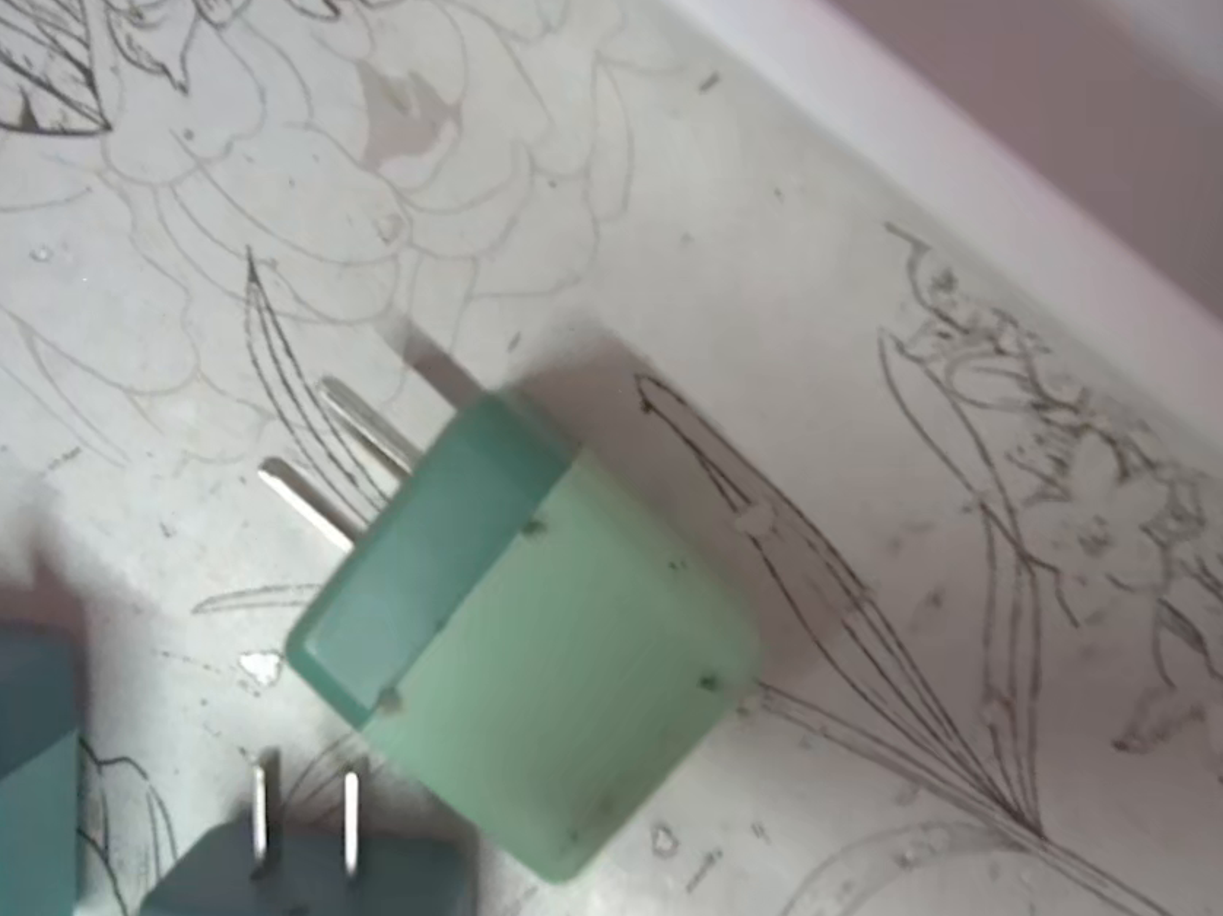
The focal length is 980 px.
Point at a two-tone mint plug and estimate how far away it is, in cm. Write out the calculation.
Pixel: (526, 639)
Edges: (358, 730), (600, 465)
Apparent size = sqrt((600 - 358)^2 + (730 - 465)^2) = 359 px
Physical size ≈ 4.1 cm
Distance = focal length * physical size / apparent size = 980 * 4.1 / 359 = 11.2 cm
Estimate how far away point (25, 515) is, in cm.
14.5
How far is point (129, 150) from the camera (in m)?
0.13
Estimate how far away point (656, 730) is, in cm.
11.6
